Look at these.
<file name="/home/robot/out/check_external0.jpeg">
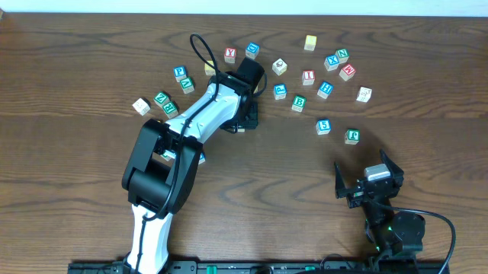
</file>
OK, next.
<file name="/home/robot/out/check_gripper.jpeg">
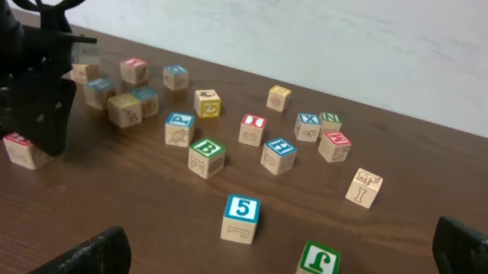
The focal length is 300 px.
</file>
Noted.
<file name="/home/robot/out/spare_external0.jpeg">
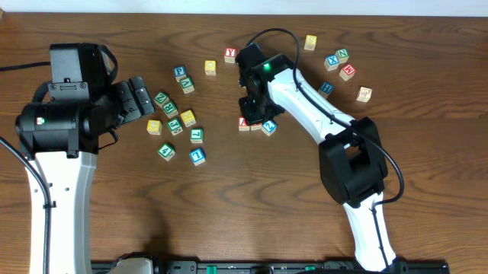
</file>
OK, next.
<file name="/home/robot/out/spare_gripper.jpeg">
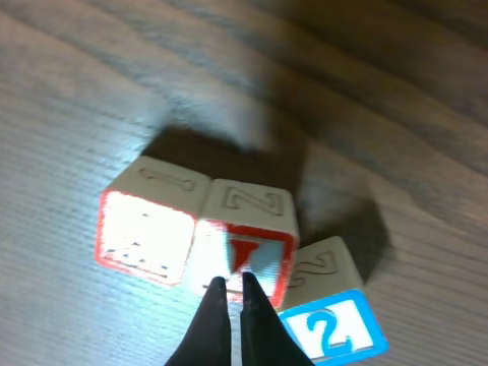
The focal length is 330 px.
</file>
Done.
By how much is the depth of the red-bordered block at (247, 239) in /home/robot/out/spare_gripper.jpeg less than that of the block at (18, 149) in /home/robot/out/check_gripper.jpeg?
19.1 cm

